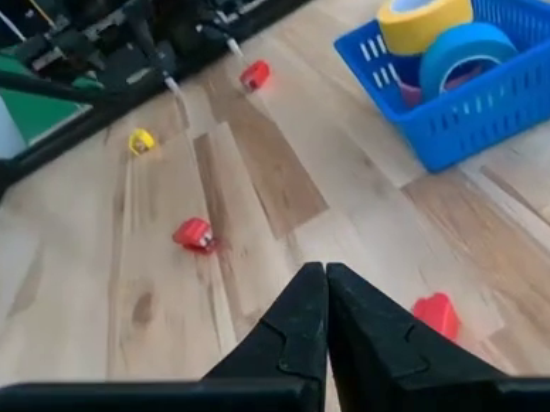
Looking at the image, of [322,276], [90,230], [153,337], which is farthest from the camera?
[90,230]

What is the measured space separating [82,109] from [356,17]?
47.0cm

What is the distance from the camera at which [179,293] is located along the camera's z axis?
12.95 inches

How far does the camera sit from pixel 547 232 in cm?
22.3

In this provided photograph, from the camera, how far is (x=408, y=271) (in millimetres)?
247

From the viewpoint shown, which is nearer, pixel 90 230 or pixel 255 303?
pixel 255 303

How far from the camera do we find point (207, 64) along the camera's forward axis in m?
0.694

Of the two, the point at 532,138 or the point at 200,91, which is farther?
the point at 200,91

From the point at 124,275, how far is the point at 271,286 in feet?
0.504

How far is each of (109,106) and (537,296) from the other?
0.664m

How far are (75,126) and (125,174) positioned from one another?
247 millimetres

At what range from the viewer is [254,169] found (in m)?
0.405

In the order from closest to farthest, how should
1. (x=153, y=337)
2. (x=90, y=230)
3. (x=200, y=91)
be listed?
1. (x=153, y=337)
2. (x=90, y=230)
3. (x=200, y=91)

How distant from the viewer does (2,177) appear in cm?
71.3

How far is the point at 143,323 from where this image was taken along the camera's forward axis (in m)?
0.324

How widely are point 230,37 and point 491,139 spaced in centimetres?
49.0

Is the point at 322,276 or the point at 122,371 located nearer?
the point at 322,276

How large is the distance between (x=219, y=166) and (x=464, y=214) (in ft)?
0.817

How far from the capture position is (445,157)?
10.99 inches

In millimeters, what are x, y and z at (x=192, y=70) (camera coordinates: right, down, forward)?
(-126, -207, 695)

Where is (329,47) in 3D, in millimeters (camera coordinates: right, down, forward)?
(63, -183, 522)

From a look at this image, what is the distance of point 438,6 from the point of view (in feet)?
0.927

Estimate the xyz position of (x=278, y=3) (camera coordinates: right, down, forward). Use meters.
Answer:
(0.006, -0.310, 0.693)
